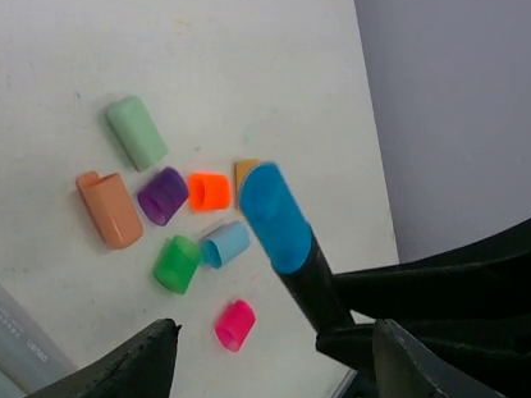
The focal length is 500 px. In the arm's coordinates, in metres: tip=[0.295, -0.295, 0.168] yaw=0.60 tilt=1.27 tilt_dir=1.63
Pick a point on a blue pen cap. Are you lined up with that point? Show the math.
Blue pen cap: pixel (268, 204)
Spot straight below the gripper: (1, 314)
Offset right in the image ≈ 0.008 m
Offset up in the image ≈ 0.038 m
Image right, in the arm's axes = (cos(yaw), sin(yaw)) = (cos(0.60), sin(0.60)) = (0.825, 0.565)
Image up, in the arm's axes = (-sin(yaw), cos(yaw)) = (-0.565, 0.825)
Move = offset right · image right + offset up · image up = 0.008 · (0.825, 0.565) + 0.038 · (-0.565, 0.825) = (-0.015, 0.036) m
Target = tip + move = (0.295, -0.295) + (-0.015, 0.036) = (0.280, -0.259) m
Length of the move = √((-0.015)² + 0.036²) = 0.039 m
Lined up (within 0.02 m)? 0.039 ≥ 0.02, so no
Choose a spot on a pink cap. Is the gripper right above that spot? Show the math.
Pink cap: pixel (237, 320)
Spot straight below the gripper: (1, 314)
Offset right in the image ≈ 0.178 m
Offset up in the image ≈ -0.008 m
Image right, in the arm's axes = (cos(yaw), sin(yaw)) = (cos(0.60), sin(0.60)) = (0.825, 0.565)
Image up, in the arm's axes = (-sin(yaw), cos(yaw)) = (-0.565, 0.825)
Move = offset right · image right + offset up · image up = 0.178 · (0.825, 0.565) + (-0.008) · (-0.565, 0.825) = (0.151, 0.094) m
Target = tip + move = (0.295, -0.295) + (0.151, 0.094) = (0.446, -0.201) m
Length of the move = √(0.151² + 0.094²) = 0.178 m
Lined up (within 0.02 m)? 0.178 ≥ 0.02, so no
